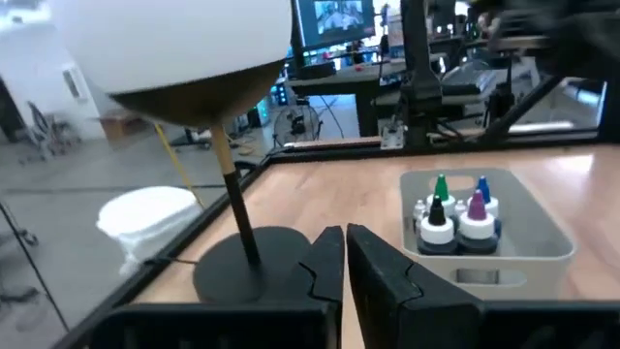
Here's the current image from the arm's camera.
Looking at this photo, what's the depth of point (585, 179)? Roughly 49.9cm from the viewpoint.
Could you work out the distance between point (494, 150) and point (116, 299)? It comes to 72.2cm.
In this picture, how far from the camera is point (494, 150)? Approximately 66.6cm.
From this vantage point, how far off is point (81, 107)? Around 511.3cm.
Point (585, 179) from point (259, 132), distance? 439.6cm
